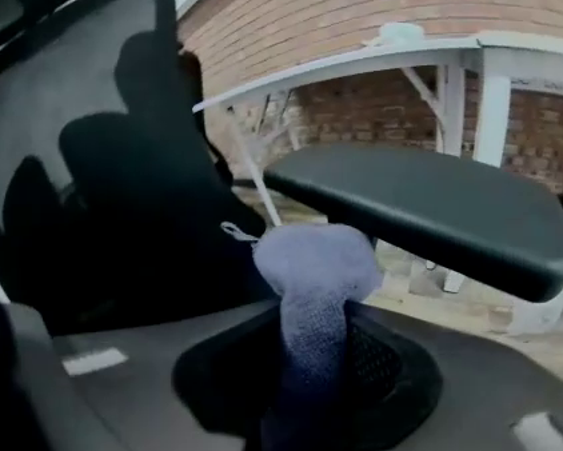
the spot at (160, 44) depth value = 0.217 meters
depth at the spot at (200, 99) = 0.868 meters
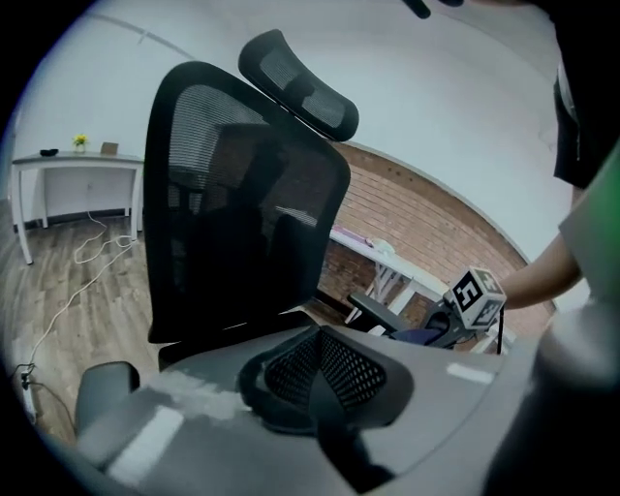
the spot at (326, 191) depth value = 0.394 meters
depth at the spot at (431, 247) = 1.026 meters
